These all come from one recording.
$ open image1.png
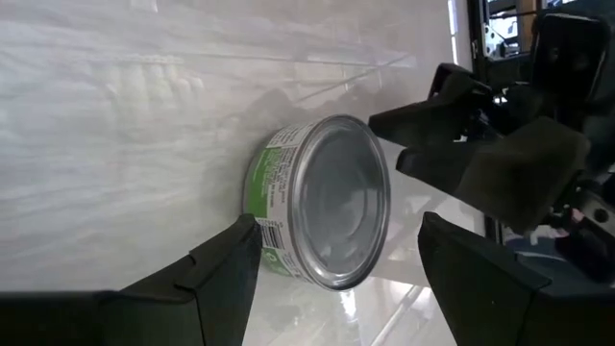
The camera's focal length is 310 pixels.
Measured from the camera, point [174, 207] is 12 cm away.
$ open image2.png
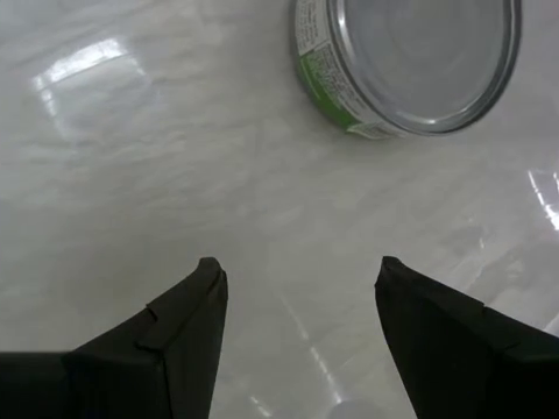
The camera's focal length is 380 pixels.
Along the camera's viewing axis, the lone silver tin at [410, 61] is 14 cm out.
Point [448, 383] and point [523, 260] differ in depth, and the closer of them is point [448, 383].
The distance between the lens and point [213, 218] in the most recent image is 15 cm.
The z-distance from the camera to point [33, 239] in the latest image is 12 cm.
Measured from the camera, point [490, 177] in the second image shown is 20 cm away.
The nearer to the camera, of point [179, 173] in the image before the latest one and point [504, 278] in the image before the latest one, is point [504, 278] in the image before the latest one.
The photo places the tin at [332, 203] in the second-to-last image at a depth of 14 cm.
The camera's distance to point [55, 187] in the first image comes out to 9 cm.
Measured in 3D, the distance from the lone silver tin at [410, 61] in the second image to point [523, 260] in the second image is 15 cm.
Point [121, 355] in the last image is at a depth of 6 cm.
